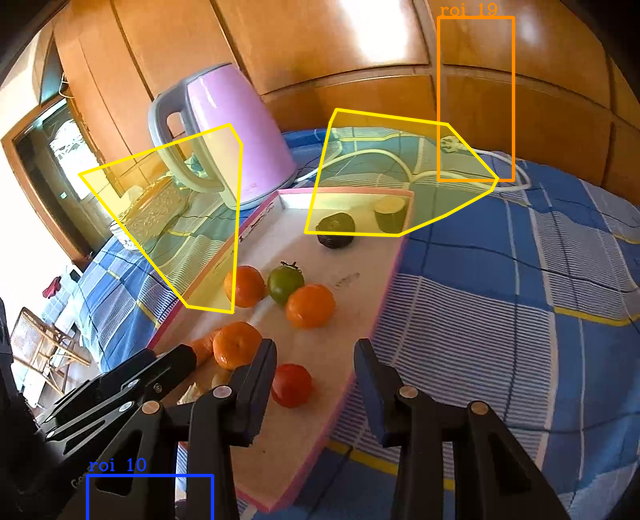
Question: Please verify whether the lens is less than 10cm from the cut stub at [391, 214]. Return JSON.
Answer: {"answer": false}

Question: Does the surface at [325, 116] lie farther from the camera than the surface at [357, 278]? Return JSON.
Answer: {"answer": true}

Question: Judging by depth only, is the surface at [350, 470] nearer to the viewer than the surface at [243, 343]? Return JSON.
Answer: {"answer": true}

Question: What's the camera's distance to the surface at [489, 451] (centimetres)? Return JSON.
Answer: {"answer_cm": 4.4}

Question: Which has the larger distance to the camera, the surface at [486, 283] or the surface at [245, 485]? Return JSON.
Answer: {"answer": "surface at [486, 283]"}

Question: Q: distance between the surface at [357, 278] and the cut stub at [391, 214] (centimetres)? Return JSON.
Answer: {"answer_cm": 7.2}

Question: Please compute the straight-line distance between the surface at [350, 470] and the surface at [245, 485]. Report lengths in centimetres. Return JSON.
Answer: {"answer_cm": 7.5}

